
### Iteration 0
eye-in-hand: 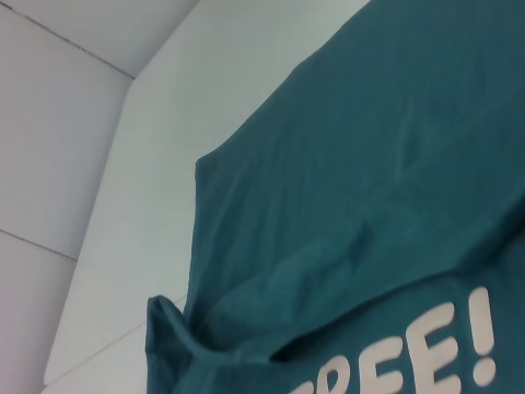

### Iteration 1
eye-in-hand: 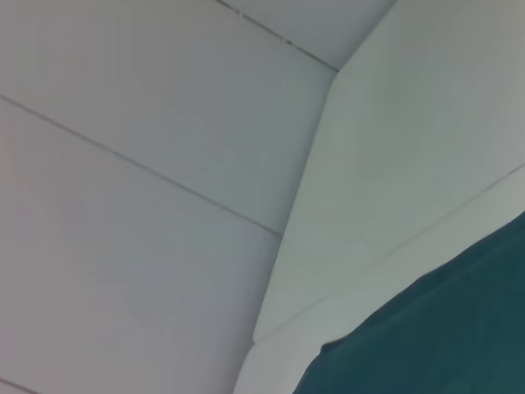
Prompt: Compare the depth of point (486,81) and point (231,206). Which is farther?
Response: point (231,206)

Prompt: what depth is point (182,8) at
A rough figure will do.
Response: 125 centimetres

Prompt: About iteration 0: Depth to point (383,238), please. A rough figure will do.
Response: 43 centimetres

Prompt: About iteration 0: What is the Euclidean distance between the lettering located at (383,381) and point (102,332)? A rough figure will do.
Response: 53 centimetres

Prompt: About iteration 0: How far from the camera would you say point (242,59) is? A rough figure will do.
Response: 83 centimetres

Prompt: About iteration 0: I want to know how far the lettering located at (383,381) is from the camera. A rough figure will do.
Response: 37 centimetres

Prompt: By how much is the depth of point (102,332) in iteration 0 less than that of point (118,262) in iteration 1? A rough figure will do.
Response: 21 centimetres

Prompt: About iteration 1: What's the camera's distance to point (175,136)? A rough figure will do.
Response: 116 centimetres

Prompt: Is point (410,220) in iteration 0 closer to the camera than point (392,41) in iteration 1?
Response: yep

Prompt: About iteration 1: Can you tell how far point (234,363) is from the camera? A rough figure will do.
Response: 105 centimetres

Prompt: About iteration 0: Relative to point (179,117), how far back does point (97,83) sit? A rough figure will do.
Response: 30 centimetres

